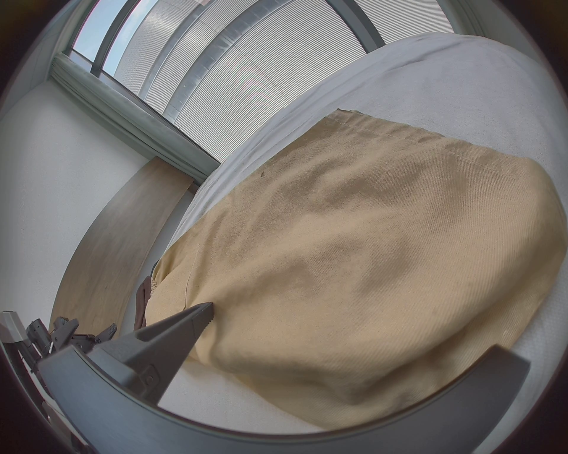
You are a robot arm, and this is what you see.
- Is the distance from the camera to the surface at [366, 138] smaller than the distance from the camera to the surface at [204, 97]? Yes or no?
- yes
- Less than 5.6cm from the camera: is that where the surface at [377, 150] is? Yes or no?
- no
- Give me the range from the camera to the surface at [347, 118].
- 15.1cm
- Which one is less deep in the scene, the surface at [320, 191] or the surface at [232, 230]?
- the surface at [320, 191]
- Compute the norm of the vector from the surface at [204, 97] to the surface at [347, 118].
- 114.6cm
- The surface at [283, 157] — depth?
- 18.8cm
